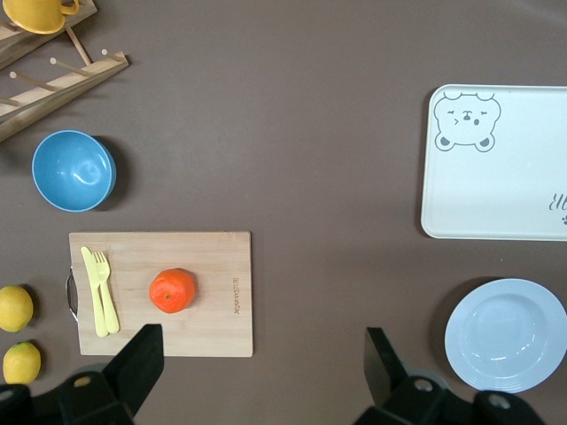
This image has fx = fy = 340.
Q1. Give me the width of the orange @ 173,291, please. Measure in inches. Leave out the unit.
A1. 3.1

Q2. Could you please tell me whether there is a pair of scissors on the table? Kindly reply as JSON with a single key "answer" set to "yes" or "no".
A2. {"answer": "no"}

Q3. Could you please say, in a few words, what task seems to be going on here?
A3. Tabletop handling of kitchen items

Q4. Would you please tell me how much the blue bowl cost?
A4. I'm sorry, but the bowl's price can't be told from the photo.

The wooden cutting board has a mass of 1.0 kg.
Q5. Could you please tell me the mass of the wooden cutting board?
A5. The wooden cutting board has a mass of 1.0 kg.

